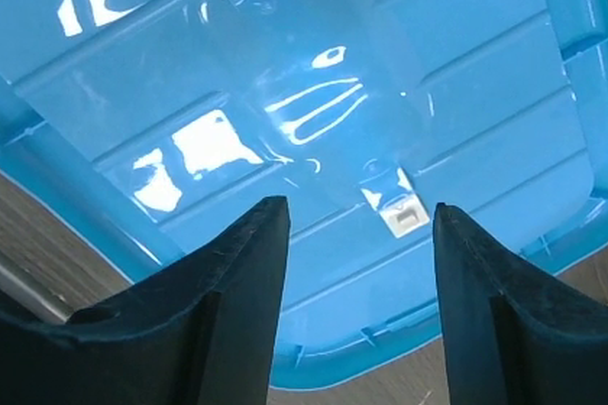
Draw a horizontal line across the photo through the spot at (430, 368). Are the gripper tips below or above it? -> above
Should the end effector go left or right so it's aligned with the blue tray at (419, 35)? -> right
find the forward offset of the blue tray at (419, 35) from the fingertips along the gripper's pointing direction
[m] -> 0.099 metres
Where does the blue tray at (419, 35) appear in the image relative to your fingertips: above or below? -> above
